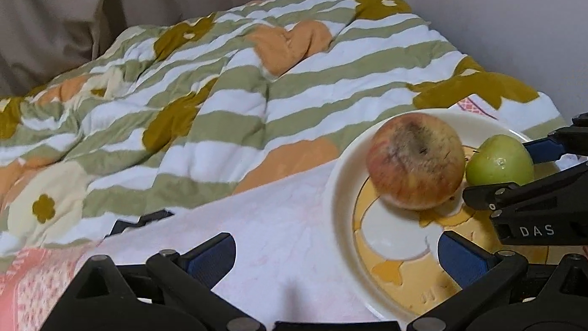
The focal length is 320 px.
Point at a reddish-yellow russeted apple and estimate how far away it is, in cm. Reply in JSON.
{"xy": [416, 154], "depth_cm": 20.5}
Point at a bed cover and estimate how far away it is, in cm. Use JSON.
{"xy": [242, 104], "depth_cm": 59.0}
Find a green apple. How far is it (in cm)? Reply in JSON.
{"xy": [502, 160], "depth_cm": 21.0}
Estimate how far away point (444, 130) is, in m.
0.21
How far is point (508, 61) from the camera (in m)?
0.75
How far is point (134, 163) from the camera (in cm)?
55.4
